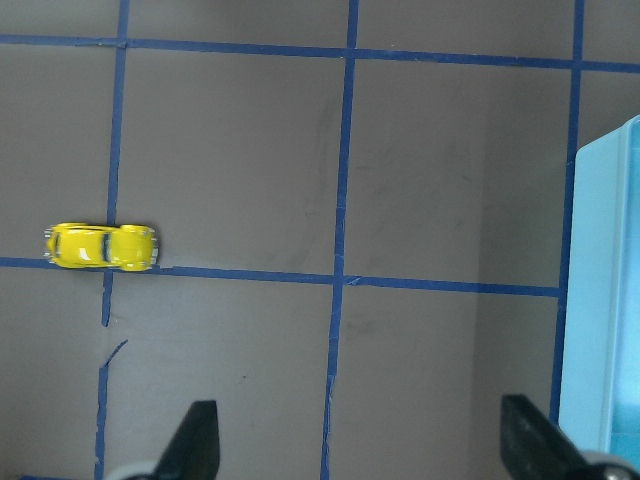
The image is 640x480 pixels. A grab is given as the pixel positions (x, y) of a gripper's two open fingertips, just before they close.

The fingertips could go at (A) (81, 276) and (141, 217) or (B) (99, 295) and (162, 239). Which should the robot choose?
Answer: A

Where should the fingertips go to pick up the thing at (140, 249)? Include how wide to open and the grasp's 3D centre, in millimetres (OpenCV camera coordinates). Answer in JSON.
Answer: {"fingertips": [[101, 275], [103, 217]], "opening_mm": 60, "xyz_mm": [-232, 7, 490]}

